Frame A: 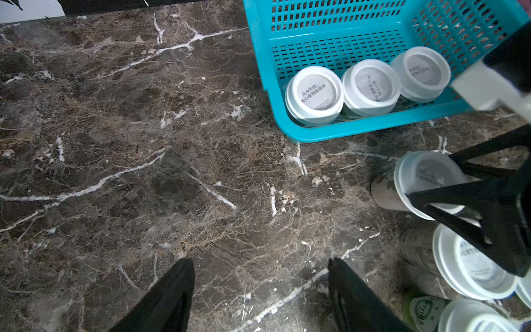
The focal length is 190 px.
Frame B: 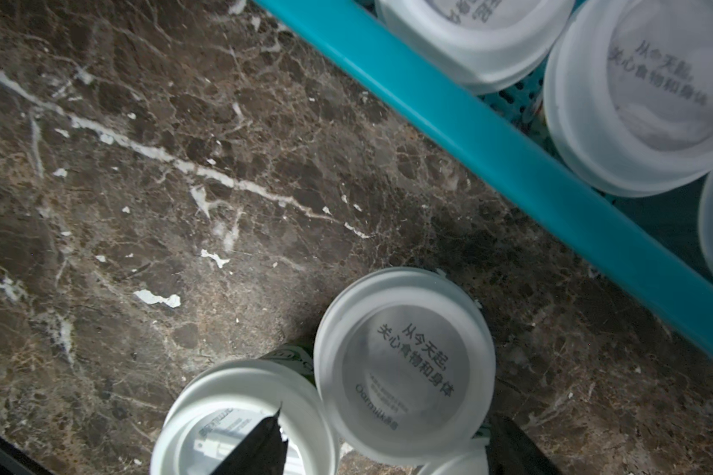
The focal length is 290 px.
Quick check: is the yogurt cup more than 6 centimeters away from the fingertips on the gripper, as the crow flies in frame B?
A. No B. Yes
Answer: A
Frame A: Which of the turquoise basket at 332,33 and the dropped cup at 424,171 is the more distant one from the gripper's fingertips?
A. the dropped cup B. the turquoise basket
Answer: B
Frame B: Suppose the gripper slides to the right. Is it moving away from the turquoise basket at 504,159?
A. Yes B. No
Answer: B
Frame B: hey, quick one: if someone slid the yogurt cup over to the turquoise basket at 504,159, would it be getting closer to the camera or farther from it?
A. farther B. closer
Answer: B
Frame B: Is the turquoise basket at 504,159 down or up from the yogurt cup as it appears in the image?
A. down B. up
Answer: B
